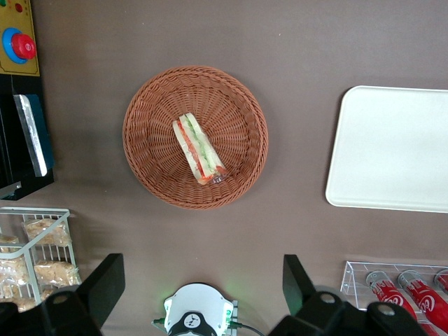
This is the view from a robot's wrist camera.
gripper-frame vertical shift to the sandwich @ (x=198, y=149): 36 mm up
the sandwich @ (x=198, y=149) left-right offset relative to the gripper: 37 mm left
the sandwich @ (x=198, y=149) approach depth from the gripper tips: 357 mm
